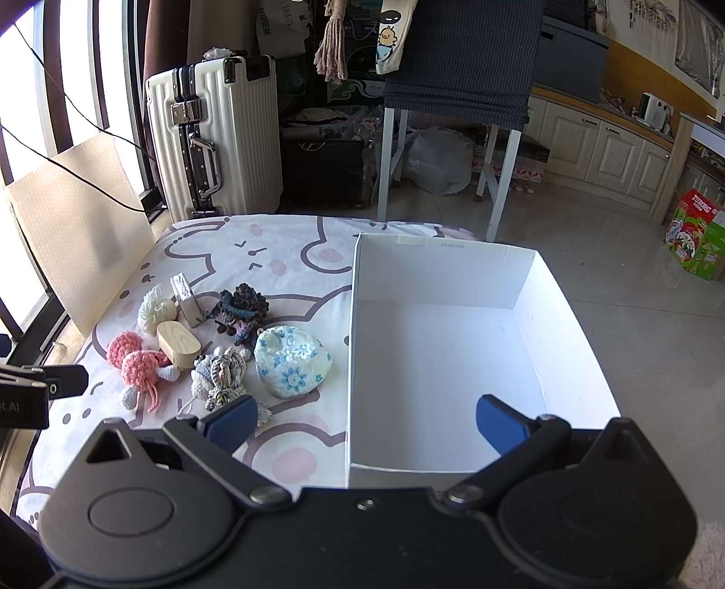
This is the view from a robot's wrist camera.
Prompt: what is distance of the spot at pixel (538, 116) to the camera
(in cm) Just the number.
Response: 129.9

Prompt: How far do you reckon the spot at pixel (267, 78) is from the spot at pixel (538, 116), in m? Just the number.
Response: 1.298

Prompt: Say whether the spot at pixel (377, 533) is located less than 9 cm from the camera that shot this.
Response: yes

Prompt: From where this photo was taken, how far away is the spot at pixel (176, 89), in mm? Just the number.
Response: 502

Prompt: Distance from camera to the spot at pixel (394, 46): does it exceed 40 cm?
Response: yes

